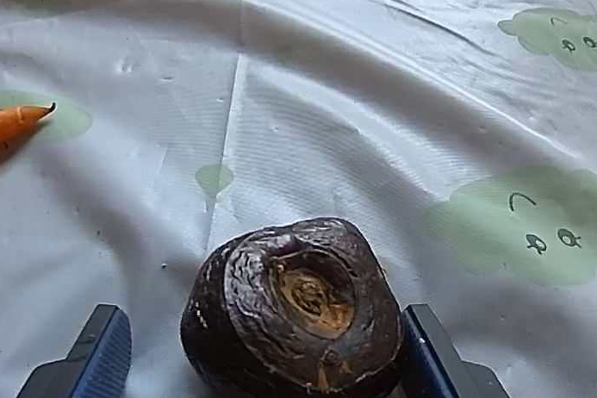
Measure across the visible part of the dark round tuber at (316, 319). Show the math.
Real size ~ 4.2 cm
Edges: (198, 372), (388, 287)
Size in the image = sqrt((388 - 198)**2 + (372 - 287)**2) = 208 px
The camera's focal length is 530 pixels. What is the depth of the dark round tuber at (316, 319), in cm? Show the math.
Distance = focal length * real size / size in the image = 530 * 4.2 / 208 = 10.7 cm
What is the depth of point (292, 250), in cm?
10.8
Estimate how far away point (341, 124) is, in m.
0.169
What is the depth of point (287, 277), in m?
0.104
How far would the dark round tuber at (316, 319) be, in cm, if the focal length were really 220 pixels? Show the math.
Distance = focal length * real size / size in the image = 220 * 4.2 / 208 = 4.4 cm
